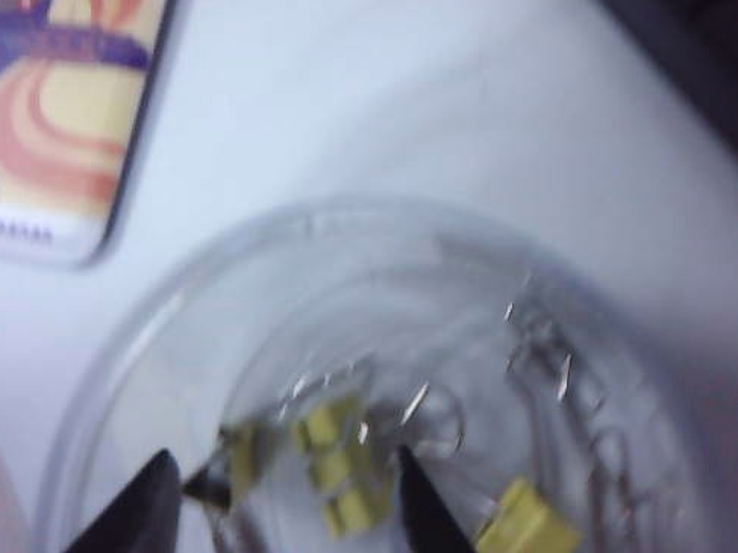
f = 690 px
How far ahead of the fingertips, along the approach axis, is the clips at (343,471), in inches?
The remaining forward travel before the fingers are even with the clips at (343,471) is 1.3 inches.
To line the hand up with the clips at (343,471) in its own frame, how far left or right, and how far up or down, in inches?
Aligning the claw with the clips at (343,471) in the gripper's frame takes 0.2 inches right and 1.9 inches down.
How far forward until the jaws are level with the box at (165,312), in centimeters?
In the pointing direction, the distance still to close between the jaws and the box at (165,312) is 7.2 centimeters.
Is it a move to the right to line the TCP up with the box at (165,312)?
no
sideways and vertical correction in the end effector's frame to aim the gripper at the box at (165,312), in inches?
The sideways and vertical offset from the gripper's axis to the box at (165,312) is 1.6 inches left and 1.5 inches down.
